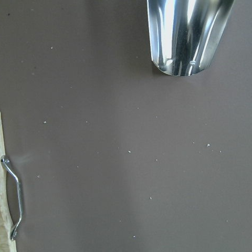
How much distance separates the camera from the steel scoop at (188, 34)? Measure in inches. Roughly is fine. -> Maybe 11 in.
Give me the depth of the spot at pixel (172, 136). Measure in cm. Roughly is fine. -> The camera is 31 cm from the spot at pixel (172, 136).
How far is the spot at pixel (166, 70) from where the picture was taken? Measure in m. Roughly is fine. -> Roughly 0.29 m from the viewpoint.
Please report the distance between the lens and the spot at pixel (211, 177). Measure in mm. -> Depth: 314 mm.
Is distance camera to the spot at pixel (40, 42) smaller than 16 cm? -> nope
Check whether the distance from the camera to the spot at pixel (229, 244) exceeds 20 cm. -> yep
